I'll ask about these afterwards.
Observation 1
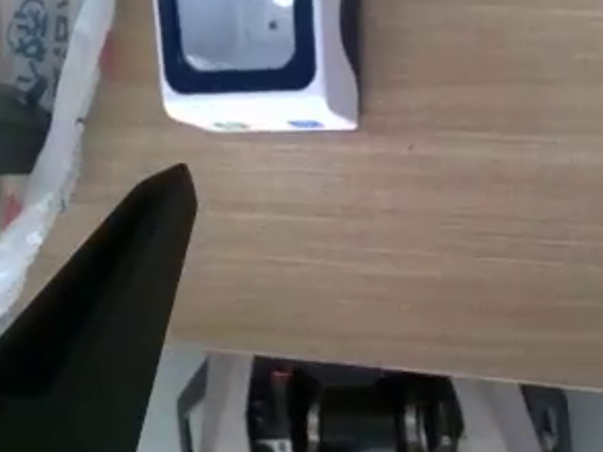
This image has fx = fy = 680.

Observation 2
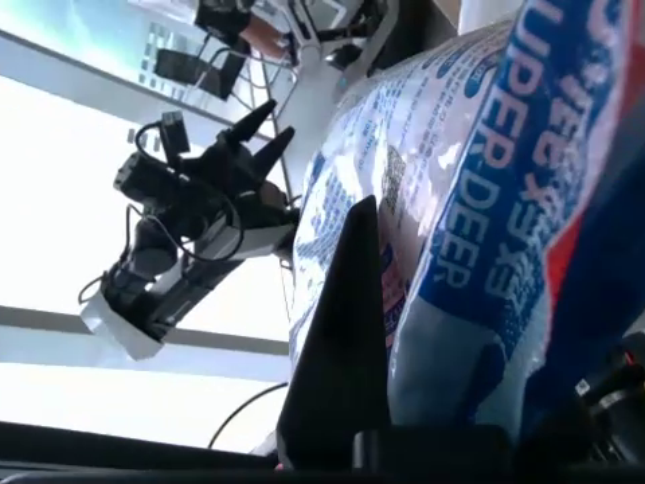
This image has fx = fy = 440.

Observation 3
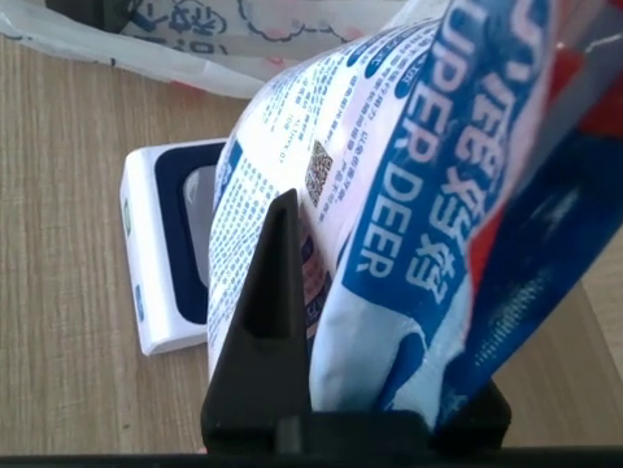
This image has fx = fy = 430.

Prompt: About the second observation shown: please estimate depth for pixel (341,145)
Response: roughly 5.2 inches

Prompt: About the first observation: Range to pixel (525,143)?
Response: roughly 14.0 inches

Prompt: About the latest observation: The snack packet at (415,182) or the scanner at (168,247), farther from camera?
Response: the scanner

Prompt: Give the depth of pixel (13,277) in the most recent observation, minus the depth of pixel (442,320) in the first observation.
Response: -6.7 inches

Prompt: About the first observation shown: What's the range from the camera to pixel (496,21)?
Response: roughly 14.1 inches

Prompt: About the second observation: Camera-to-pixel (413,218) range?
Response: roughly 3.6 inches

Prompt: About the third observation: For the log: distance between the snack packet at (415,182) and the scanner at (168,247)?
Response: roughly 6.1 inches

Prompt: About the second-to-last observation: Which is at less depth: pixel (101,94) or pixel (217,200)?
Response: pixel (217,200)

